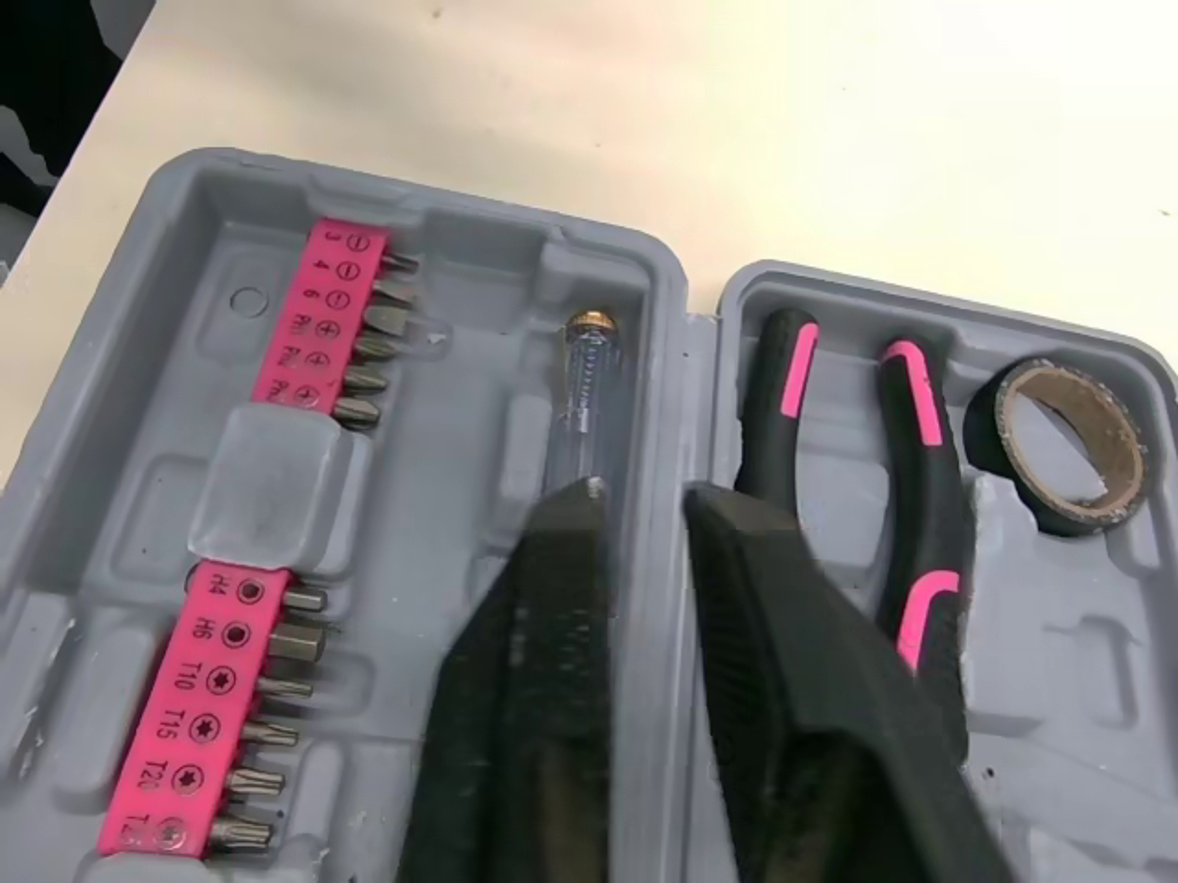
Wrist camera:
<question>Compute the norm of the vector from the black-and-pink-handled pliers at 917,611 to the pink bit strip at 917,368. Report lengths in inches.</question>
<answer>2.3 in</answer>
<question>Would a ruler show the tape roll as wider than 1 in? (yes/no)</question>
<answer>yes</answer>
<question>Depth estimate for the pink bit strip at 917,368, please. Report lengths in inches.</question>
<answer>6.7 in</answer>
